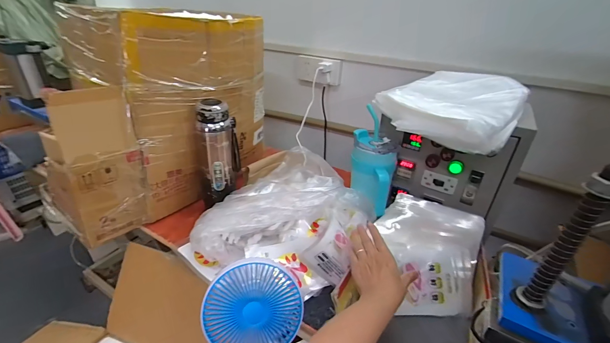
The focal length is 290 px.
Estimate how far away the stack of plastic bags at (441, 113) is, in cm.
63.7
